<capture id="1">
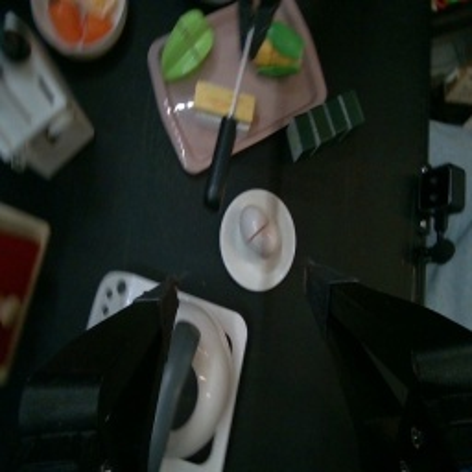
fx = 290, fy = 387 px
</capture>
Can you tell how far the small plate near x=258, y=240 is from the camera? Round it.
39cm.

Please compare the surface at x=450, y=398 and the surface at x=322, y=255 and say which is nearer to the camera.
The surface at x=450, y=398.

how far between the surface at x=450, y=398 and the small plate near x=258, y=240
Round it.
32cm.

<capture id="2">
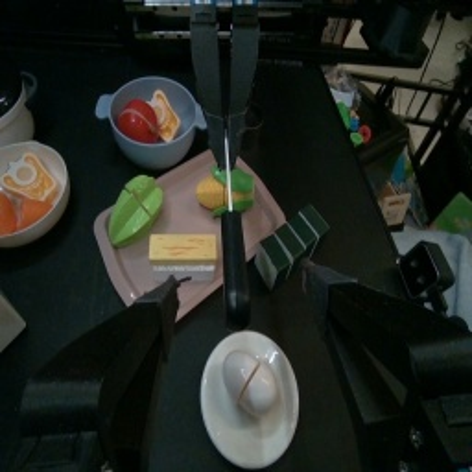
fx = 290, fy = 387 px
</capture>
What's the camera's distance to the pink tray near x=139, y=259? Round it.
41cm.

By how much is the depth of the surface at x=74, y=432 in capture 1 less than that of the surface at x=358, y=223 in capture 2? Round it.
42cm.

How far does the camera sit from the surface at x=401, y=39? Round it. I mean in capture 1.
48cm.

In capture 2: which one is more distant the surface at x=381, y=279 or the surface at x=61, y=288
The surface at x=381, y=279.

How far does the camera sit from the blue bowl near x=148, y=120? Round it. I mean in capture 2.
47cm.

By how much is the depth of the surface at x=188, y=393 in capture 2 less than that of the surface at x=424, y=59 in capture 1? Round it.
14cm.

